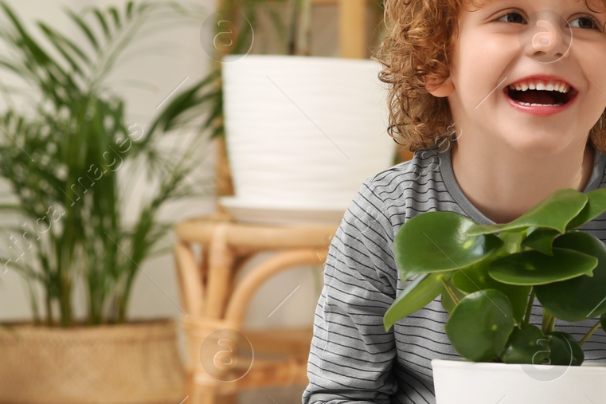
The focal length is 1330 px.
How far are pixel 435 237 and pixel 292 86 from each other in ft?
3.66

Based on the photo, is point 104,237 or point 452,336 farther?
point 104,237

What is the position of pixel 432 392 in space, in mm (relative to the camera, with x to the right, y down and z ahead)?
(99, 145, 1012)

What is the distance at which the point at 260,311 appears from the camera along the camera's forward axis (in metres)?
2.86

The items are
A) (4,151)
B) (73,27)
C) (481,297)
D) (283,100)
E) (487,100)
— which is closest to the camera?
(481,297)

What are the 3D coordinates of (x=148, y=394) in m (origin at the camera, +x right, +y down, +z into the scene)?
(-0.26, 0.32, 2.25)

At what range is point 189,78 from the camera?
2757mm

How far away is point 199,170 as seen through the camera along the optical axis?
2.77m

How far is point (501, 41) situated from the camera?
3.06 feet

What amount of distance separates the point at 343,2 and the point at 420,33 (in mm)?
1534

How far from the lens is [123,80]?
2.69m

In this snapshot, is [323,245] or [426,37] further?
[323,245]

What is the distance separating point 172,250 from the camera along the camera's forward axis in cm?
246

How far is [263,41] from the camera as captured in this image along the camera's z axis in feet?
8.65

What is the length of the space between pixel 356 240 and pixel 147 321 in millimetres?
1367

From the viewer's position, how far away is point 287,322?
2.89m

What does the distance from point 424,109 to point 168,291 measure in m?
1.69

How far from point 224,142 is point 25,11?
506mm

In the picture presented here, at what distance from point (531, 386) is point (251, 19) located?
1.88m

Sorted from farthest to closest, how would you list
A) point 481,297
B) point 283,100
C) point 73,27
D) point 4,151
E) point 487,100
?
point 73,27 > point 4,151 > point 283,100 > point 487,100 > point 481,297

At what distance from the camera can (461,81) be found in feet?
3.18

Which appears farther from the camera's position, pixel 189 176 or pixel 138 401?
pixel 189 176

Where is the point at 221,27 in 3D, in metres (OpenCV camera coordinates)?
(-0.16, -0.34, 2.63)
